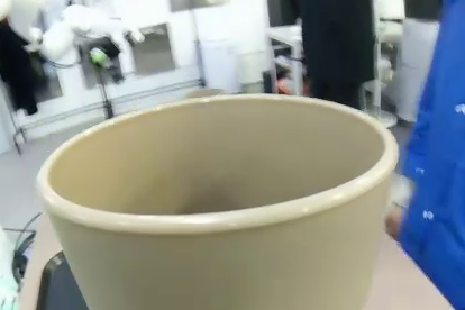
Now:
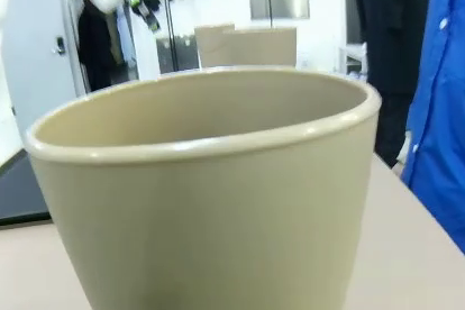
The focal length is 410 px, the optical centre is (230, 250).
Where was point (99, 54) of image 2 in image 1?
[21, 70]
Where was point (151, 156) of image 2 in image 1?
moved
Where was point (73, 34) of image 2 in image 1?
out of view
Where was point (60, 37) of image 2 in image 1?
out of view
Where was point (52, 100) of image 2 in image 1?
out of view
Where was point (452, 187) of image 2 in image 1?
out of view
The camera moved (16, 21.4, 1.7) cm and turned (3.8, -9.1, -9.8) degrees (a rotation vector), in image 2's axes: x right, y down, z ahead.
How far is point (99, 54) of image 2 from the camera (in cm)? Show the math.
In image 1: (21, 70)
Lens distortion: too large to triangulate
Depth by eye ≈ 343.1 cm
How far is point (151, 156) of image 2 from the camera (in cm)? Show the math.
In image 1: it moved, so can't triangulate
Depth by eye ≈ 5.9 cm
